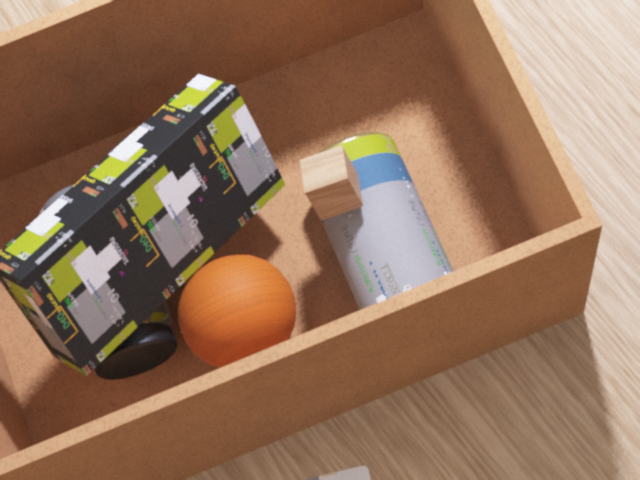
The range from the camera to the cube located at column 331, row 182 is 37 inches.
Measured point to point, the box located at column 140, row 223 and the spot at column 180, row 87 are 6 inches apart.
Going straight from the can located at column 384, row 225 to the cube located at column 331, row 182 covers 2 inches.
Along the camera's viewing axis, the box located at column 140, row 223 is 36 inches out.
The 3D distance between the spot at column 218, row 281 and the spot at column 216, row 193 comes to 2 inches.
The photo places the spot at column 606, row 35 at a depth of 42 inches.
